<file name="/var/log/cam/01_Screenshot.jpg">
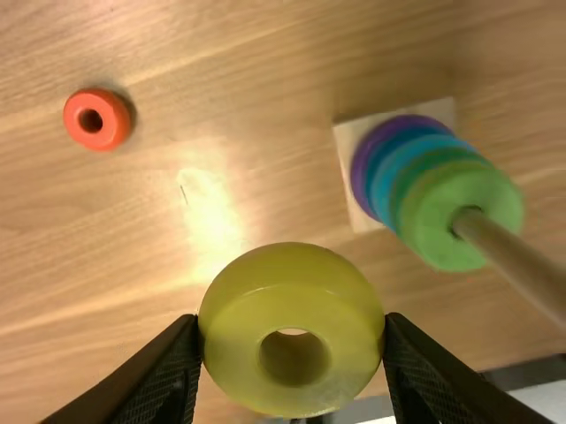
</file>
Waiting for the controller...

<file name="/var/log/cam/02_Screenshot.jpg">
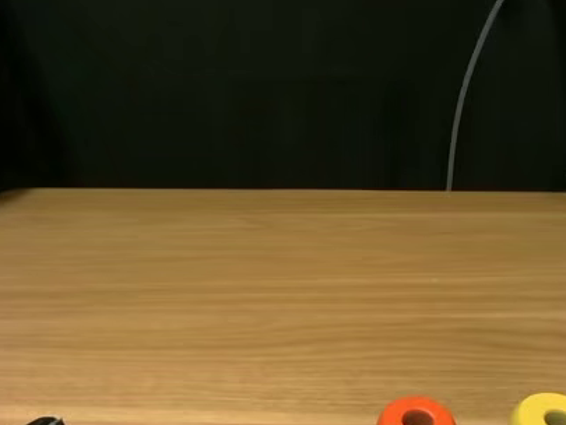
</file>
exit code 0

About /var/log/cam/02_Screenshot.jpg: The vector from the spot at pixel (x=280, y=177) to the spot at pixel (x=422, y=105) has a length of 7.8 in.
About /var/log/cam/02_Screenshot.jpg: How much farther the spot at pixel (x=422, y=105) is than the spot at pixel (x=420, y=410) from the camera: 14.7 in.
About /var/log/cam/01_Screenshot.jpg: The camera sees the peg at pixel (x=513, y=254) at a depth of 4.7 in.
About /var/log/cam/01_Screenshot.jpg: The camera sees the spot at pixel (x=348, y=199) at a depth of 10.1 in.
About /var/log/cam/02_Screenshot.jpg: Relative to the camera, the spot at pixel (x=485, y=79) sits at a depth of 25.2 in.
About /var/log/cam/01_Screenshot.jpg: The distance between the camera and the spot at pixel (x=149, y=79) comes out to 9.6 in.
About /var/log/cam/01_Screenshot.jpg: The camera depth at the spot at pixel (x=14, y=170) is 10.6 in.
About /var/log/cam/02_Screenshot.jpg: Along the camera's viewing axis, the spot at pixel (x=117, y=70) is 26.3 in out.
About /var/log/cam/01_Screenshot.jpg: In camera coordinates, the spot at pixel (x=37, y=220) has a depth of 11.1 in.
